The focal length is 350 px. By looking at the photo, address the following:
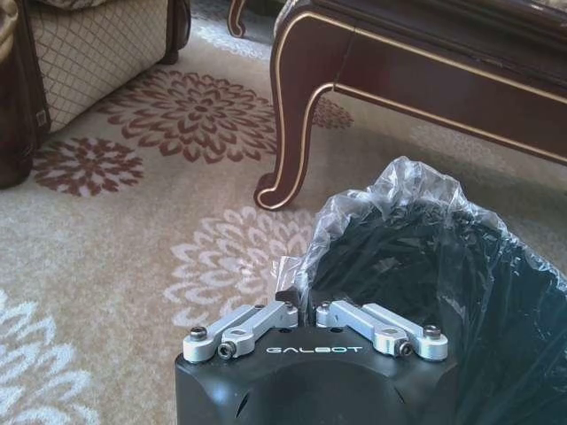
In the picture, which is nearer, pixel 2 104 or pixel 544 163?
pixel 2 104

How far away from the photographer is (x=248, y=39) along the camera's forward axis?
1759mm

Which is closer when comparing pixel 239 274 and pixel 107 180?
pixel 239 274

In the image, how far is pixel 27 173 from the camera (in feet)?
2.205

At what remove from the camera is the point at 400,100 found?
0.611 meters

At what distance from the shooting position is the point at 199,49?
1459mm

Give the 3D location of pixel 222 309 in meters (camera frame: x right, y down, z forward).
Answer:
(-0.103, 0.152, 0.573)

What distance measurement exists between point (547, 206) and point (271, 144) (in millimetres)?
1002

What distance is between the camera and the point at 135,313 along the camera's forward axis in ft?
1.730

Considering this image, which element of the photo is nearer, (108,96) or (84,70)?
(84,70)

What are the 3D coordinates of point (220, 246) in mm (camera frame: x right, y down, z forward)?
(-126, 57, 677)

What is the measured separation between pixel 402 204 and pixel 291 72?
435 millimetres

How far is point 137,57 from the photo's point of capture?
3.230 ft

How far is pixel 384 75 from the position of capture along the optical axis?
58.8 centimetres

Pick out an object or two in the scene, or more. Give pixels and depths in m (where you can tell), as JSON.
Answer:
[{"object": "curved table leg", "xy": [297, 115], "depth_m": 0.652}, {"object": "trash bin", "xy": [425, 275]}]

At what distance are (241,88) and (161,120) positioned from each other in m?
0.421

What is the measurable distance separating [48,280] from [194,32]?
4.716 ft

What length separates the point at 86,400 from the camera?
16.77 inches
